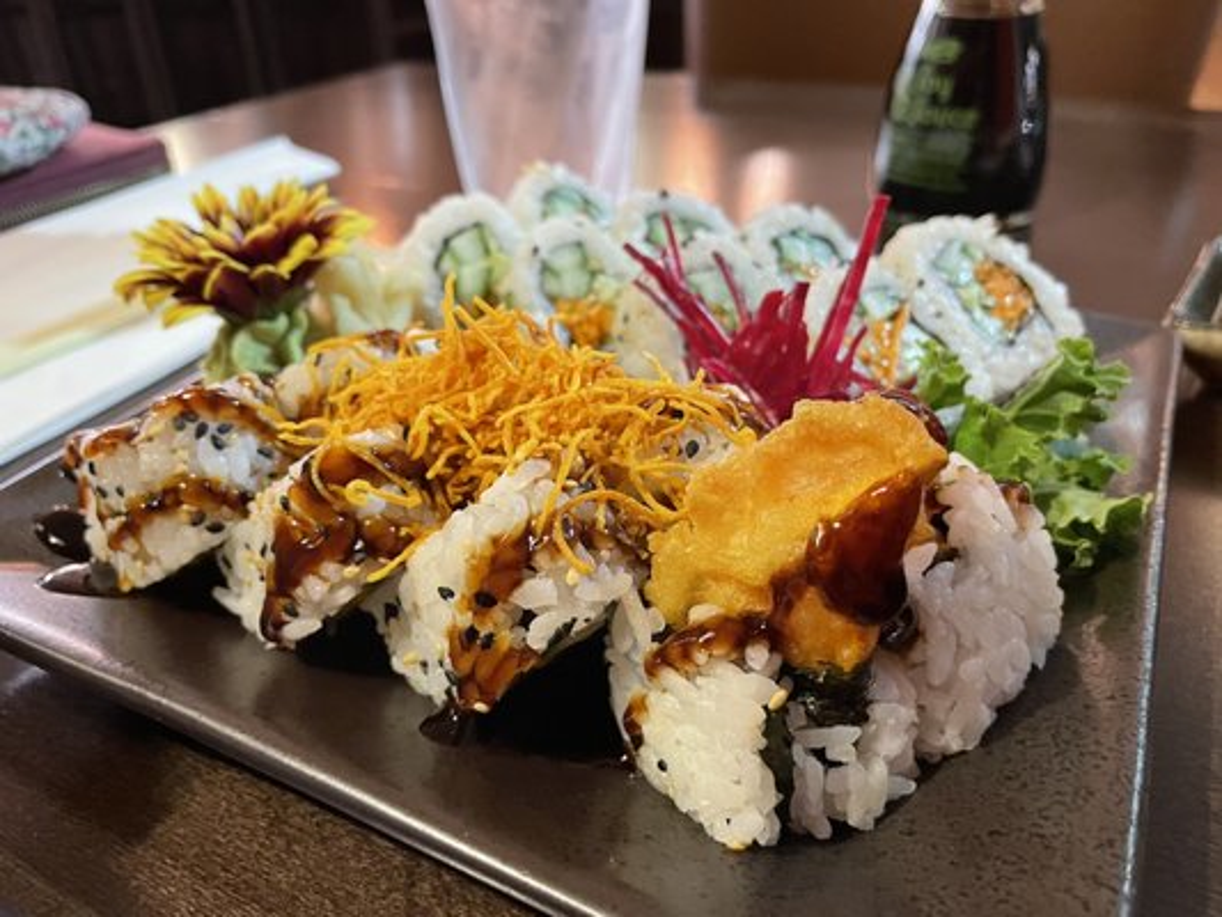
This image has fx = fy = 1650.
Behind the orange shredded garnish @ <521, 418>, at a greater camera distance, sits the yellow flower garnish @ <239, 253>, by 8.9 centimeters.
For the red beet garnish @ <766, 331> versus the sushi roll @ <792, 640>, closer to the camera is the sushi roll.
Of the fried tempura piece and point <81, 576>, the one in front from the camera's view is the fried tempura piece.
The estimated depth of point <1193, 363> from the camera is 42.3 centimeters.
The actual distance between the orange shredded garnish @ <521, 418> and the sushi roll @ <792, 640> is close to 7.0 centimeters.
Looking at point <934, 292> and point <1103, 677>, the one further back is point <934, 292>.
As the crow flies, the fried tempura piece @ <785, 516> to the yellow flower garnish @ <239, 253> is 18.1 centimeters.
